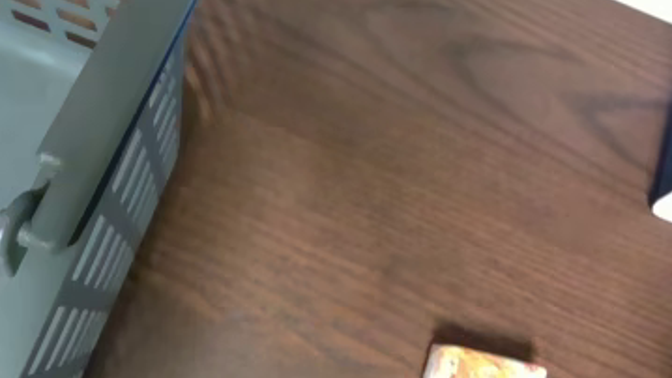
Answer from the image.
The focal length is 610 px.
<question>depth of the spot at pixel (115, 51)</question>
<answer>6.2 in</answer>
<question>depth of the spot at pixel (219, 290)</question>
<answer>16.3 in</answer>
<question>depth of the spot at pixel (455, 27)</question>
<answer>19.3 in</answer>
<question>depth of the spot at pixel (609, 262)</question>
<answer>18.0 in</answer>
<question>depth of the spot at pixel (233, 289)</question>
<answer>16.3 in</answer>
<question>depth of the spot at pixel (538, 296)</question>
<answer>17.4 in</answer>
